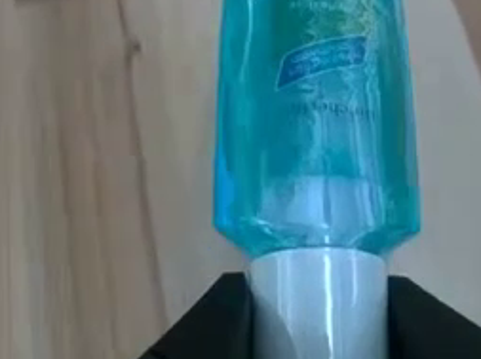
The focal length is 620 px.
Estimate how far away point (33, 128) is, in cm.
17.3
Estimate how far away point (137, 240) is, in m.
0.16
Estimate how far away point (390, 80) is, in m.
0.11
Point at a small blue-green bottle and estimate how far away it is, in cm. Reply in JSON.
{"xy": [318, 209], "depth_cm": 9.5}
